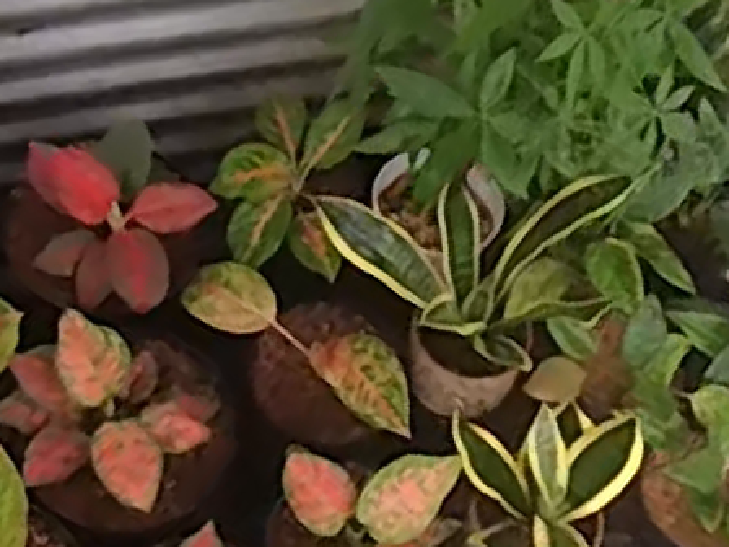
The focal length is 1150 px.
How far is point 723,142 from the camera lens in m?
1.423

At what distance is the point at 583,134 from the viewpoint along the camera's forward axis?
121.4 centimetres

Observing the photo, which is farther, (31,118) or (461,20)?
(31,118)

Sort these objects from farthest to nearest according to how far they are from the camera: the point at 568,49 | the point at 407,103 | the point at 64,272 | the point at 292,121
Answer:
the point at 292,121 > the point at 64,272 > the point at 407,103 > the point at 568,49

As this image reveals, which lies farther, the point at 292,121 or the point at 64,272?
the point at 292,121

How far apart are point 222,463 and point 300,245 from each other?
29.2 cm

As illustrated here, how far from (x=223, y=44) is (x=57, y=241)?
395 millimetres

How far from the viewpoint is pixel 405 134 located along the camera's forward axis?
1.169 m

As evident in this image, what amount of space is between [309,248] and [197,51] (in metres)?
0.355

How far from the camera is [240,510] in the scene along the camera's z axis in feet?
3.852

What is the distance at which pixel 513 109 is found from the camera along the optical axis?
1068 millimetres

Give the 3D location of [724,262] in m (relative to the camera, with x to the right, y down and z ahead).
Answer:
(0.450, -0.014, 1.478)

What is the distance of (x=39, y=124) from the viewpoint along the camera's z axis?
1523 mm

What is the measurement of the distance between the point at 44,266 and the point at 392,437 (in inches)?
17.47

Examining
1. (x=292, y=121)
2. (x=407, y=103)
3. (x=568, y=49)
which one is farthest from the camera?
(x=292, y=121)

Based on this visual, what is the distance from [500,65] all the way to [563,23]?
7.4 cm

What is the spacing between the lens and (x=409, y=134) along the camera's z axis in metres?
1.168

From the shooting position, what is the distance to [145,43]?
148.4cm

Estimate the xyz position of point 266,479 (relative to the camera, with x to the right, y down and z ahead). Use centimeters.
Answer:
(-10.3, 21.3, 118.8)

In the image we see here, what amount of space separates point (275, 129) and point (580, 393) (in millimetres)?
487

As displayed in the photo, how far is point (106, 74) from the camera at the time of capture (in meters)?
1.494

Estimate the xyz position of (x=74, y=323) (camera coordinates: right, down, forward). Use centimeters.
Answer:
(-28.0, 4.8, 109.0)

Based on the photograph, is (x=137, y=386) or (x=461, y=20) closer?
(x=461, y=20)
